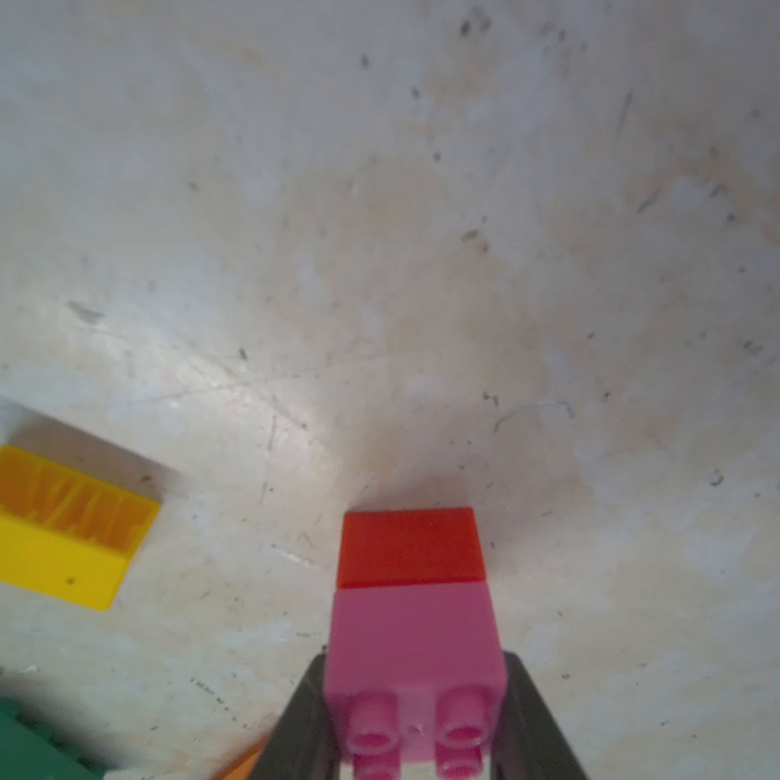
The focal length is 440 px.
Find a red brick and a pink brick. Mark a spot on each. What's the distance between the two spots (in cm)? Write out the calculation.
Red brick: at (411, 548), depth ≈ 9.6 cm
Pink brick: at (413, 634), depth ≈ 8.1 cm
Offset across the image ≈ 1.0 cm
Depth offset = 9.6 - 8.1 = 1.5 cm
Straight-line distance = sqrt(offset across the image^2 + depth offset^2) = sqrt(1.0^2 + 1.5^2) = 1.8 cm
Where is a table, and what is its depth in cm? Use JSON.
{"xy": [682, 271], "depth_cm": 7.8}
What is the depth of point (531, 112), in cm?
6.4
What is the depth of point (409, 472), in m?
0.100
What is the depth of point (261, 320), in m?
0.079
